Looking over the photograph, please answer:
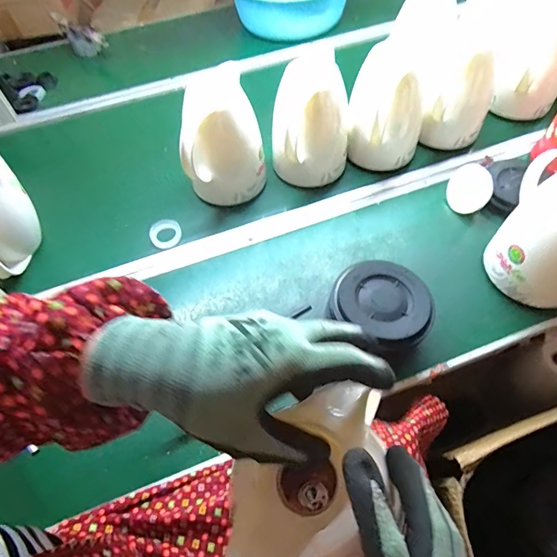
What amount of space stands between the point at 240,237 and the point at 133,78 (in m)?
0.575

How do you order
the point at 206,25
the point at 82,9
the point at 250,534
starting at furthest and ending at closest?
the point at 82,9 > the point at 206,25 > the point at 250,534

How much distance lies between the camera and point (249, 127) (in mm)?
687

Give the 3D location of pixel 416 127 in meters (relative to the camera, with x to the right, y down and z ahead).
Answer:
(0.268, -0.293, 0.777)

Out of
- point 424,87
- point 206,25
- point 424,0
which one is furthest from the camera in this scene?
point 206,25

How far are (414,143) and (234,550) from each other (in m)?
0.767

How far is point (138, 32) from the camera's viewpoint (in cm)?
101.3

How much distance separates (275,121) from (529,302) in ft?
1.766

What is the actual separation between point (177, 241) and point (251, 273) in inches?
6.44

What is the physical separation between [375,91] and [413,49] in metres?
0.117

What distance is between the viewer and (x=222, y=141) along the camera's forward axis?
669 millimetres

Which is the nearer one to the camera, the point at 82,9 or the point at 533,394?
the point at 533,394

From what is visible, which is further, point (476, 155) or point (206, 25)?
point (206, 25)

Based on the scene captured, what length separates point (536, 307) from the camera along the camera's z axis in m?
0.641

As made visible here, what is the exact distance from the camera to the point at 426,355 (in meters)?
0.604

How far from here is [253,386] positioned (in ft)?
0.759

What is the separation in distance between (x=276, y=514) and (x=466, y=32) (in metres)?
1.013

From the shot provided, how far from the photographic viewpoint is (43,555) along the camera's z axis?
0.768 ft

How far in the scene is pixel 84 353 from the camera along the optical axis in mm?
243

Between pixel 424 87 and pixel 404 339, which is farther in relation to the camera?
pixel 424 87

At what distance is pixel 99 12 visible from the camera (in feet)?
3.850

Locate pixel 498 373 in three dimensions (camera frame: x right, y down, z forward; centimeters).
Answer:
(48.4, 20.9, 87.8)

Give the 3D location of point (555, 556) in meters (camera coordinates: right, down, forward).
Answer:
(0.428, 0.429, 0.616)
